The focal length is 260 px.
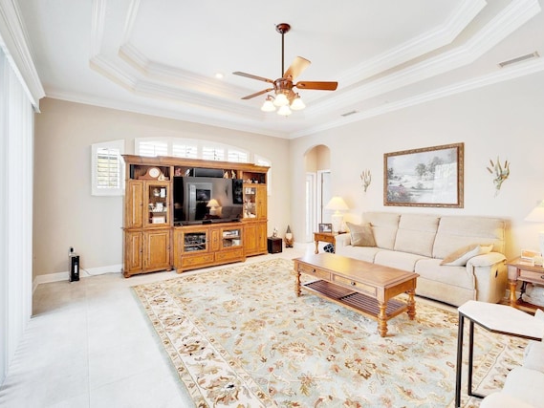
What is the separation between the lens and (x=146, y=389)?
1.95m

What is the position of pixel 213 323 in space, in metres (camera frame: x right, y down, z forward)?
(-0.66, 1.34, 2.94)

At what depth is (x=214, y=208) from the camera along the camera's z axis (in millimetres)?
5441

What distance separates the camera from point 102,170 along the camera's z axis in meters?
4.67

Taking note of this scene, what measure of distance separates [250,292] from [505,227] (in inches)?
146

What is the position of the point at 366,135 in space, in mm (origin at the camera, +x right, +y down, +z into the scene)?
(1964, -1438, 5519)

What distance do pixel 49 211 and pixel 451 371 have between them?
18.7 ft

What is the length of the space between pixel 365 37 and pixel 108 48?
3.33 m

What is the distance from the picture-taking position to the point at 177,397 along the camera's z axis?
74.0 inches

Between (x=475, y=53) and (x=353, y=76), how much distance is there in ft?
5.23

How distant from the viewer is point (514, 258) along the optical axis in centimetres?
365

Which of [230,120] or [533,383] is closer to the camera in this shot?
[533,383]

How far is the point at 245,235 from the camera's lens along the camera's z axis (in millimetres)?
5911

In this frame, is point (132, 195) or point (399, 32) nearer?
point (399, 32)

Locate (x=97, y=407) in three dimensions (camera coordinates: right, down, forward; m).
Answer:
(-1.19, 1.39, 1.78)

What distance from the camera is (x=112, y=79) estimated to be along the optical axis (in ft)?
13.0

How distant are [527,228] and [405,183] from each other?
1758 millimetres

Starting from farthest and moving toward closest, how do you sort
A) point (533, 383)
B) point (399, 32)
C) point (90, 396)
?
1. point (399, 32)
2. point (90, 396)
3. point (533, 383)

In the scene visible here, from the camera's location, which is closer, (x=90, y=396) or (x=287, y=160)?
(x=90, y=396)

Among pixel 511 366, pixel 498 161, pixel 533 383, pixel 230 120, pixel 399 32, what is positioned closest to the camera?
pixel 533 383

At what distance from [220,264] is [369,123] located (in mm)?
4217

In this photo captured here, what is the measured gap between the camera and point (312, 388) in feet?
6.50

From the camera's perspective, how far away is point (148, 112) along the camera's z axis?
5.10 meters
